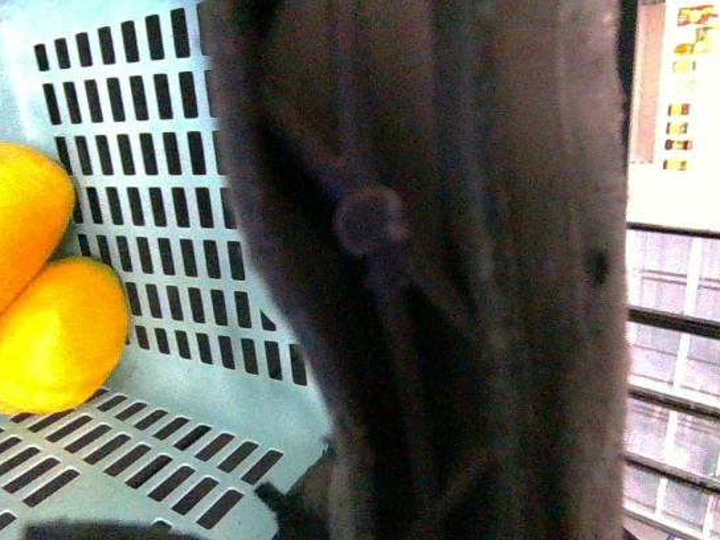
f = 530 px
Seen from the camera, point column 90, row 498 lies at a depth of twenty-three centimetres.
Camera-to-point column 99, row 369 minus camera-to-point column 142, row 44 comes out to four centimetres.
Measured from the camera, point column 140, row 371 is twenty-nine centimetres away.
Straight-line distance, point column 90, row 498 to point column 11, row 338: eight centimetres.
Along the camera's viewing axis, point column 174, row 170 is twenty-five centimetres out.
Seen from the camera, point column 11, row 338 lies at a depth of twenty-five centimetres.
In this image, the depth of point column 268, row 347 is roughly twenty-five centimetres.
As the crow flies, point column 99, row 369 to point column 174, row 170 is eleven centimetres.
